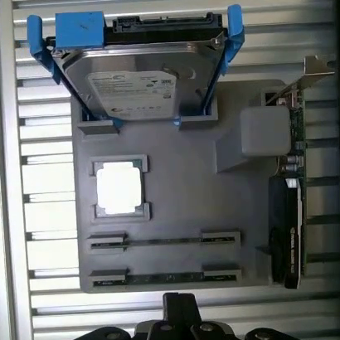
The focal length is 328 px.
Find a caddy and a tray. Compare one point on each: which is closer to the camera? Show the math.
Caddy: at (79, 32), depth: about 17.3 cm
Tray: at (180, 204), depth: about 32.7 cm
Comparison: 17.3 < 32.7
Answer: caddy
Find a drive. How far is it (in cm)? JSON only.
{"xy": [138, 84], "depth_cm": 22.7}
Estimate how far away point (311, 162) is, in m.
0.335
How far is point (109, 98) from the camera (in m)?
0.251
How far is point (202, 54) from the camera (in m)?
0.189
